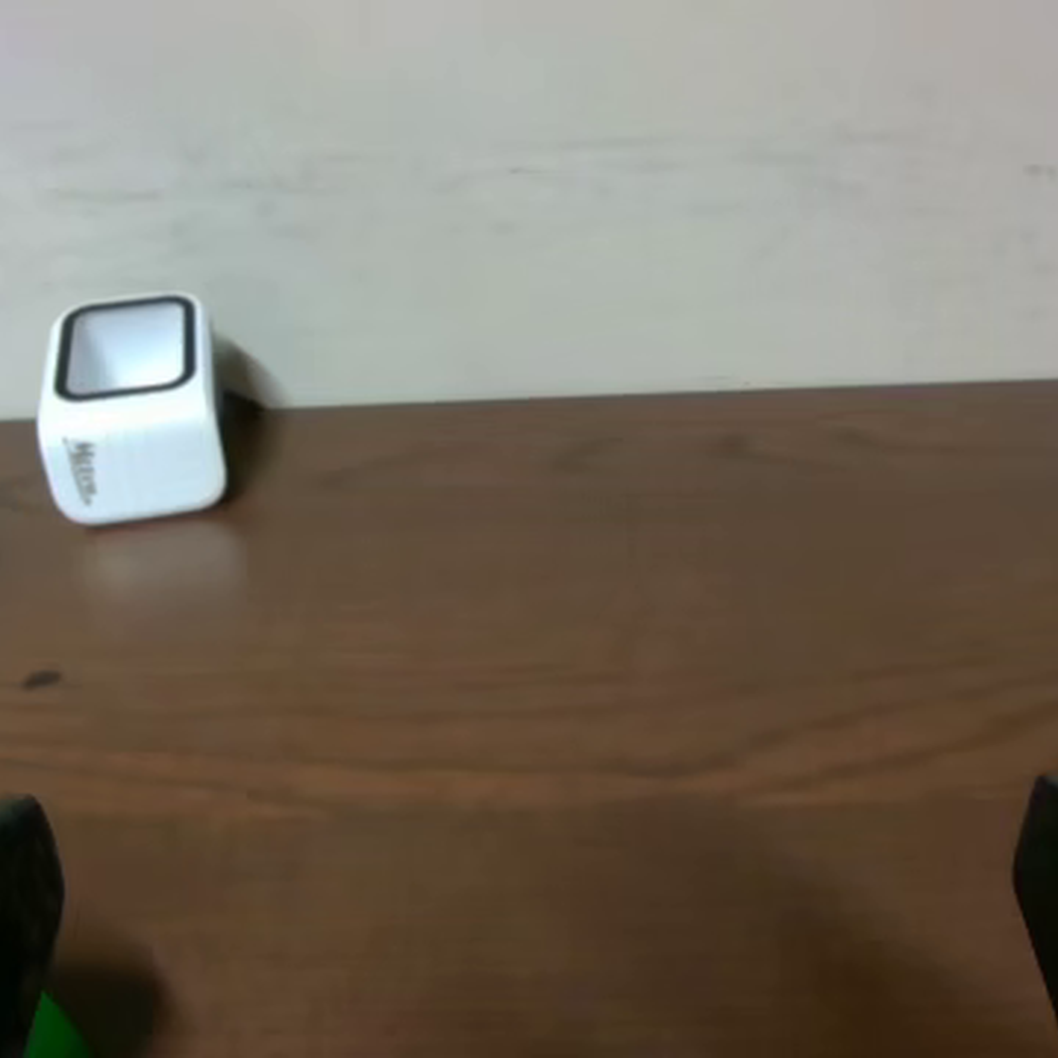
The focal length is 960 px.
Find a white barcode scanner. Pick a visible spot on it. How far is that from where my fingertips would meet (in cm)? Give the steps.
Where the fingertips would meet: at (518, 875), depth ≈ 9.5 cm
White barcode scanner: at (133, 392), depth ≈ 48.1 cm
Forward = object depth - fingertip depth = 48.1 - 9.5 = 38.6 cm
Right of the fingertips ≈ -19.5 cm
Down from the fingertips ≈ -10.2 cm
Total distance = √(forward² + right² + down²) = √(38.6² + (-19.5)² + (-10.2)²) = 44.4 cm
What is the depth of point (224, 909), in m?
0.286
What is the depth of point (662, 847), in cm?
29.7
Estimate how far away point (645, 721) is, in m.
0.346
